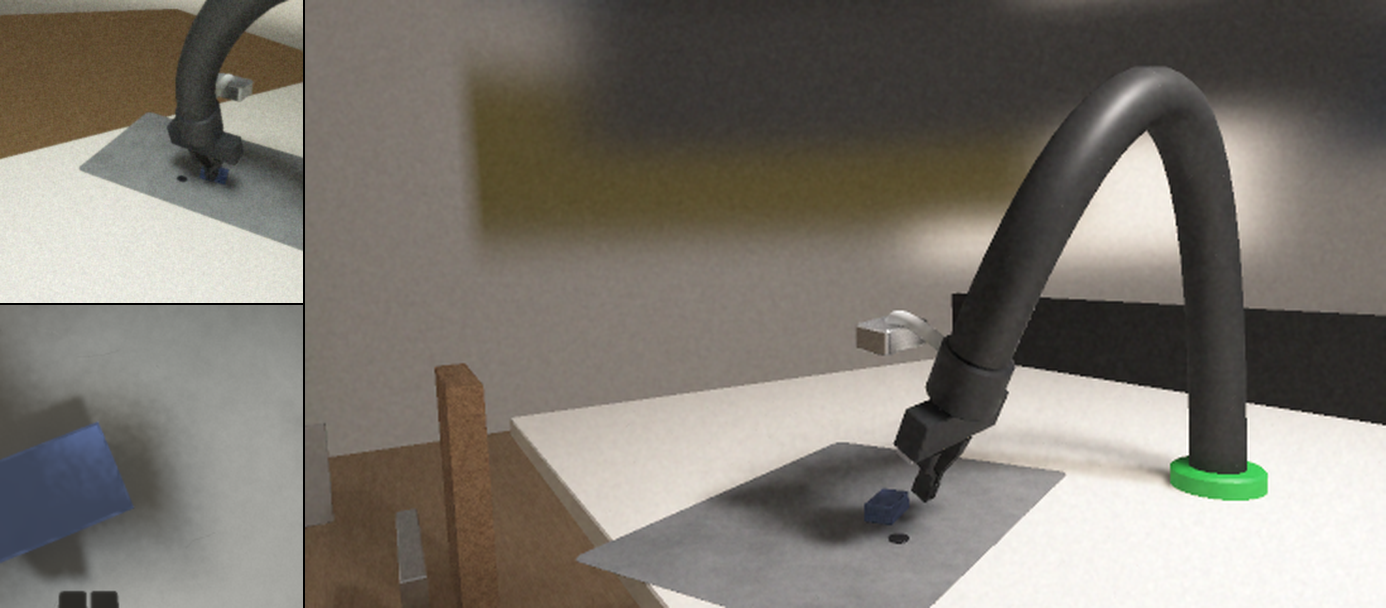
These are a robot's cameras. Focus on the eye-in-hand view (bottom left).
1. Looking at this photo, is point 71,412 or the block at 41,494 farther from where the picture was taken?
Point 71,412
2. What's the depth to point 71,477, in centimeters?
Roughly 14.2cm
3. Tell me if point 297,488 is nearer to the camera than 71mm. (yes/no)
No
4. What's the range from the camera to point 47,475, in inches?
Roughly 5.5in
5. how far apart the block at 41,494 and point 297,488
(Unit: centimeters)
Roughly 9.2cm
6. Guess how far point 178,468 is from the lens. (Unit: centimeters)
Roughly 16.8cm
